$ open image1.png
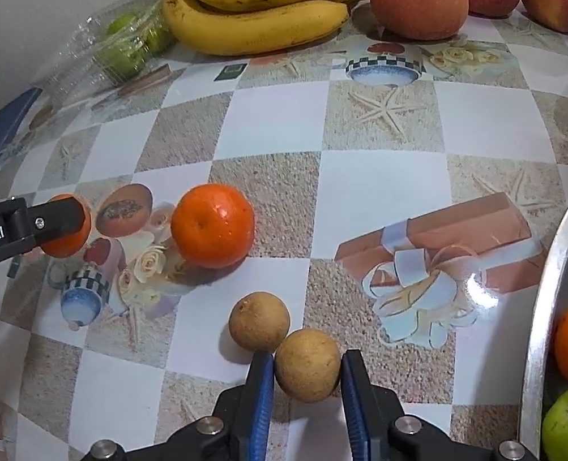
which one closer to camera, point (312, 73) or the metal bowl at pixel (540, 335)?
The metal bowl at pixel (540, 335)
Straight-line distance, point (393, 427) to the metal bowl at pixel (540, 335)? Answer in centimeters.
6.4 cm
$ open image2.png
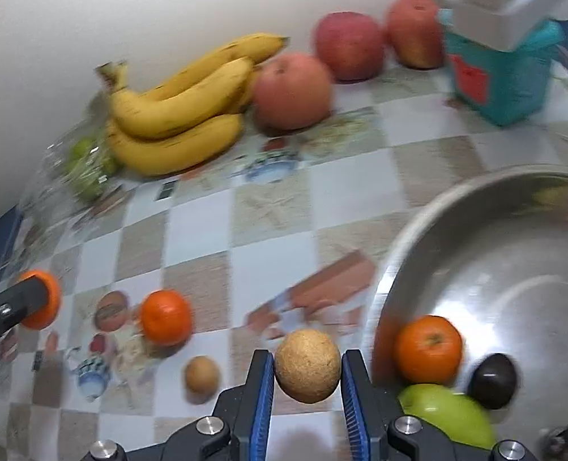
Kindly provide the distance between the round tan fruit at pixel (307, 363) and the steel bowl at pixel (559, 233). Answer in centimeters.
18.6 cm
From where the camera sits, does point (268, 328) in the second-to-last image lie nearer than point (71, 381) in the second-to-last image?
Yes
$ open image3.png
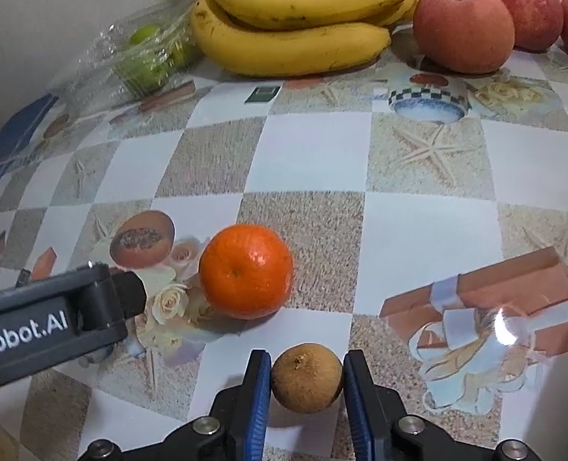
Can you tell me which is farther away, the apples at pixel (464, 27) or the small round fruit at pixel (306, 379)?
The apples
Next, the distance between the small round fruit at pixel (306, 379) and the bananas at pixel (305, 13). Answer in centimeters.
22.7 cm
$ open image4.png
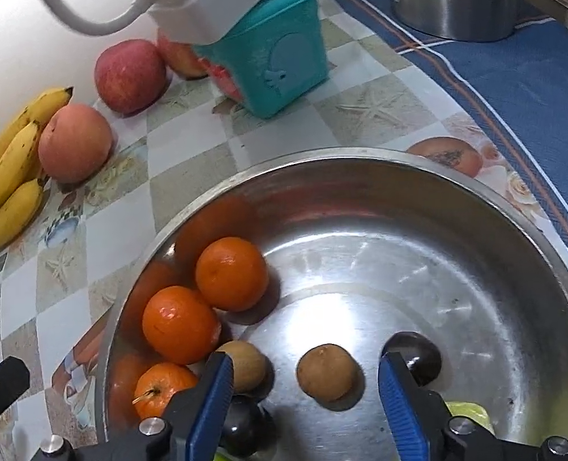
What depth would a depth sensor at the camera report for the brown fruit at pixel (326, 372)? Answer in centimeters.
13.6 cm
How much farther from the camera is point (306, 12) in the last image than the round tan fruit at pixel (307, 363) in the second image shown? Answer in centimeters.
8.5 cm
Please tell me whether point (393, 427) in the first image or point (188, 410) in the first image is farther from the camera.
Point (188, 410) in the first image
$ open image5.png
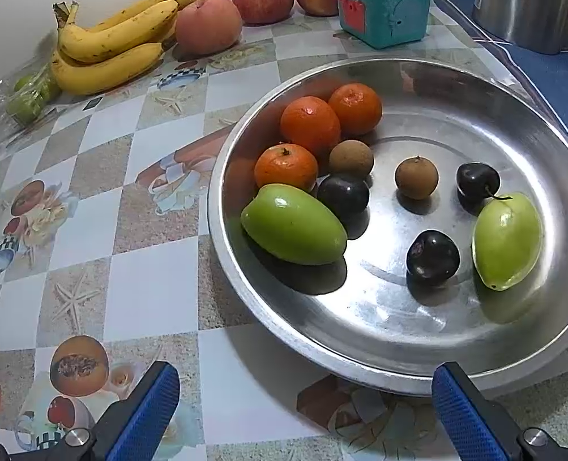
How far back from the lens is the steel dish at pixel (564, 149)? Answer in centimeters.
17.0 cm
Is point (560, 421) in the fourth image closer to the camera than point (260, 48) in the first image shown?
Yes
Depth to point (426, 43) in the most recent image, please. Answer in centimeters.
30.4 cm
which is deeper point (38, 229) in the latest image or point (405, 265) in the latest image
Point (38, 229) in the latest image
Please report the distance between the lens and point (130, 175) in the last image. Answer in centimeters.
25.8 cm
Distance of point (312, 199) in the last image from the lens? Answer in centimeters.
17.7 cm
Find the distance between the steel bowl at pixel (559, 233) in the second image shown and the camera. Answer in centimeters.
17.2 cm
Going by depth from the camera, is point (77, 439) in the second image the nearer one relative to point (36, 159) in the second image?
Yes
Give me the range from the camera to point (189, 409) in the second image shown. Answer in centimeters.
21.0 cm
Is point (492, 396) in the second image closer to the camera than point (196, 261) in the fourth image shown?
Yes
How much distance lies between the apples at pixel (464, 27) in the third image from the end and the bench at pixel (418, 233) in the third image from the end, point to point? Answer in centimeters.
14.3 cm
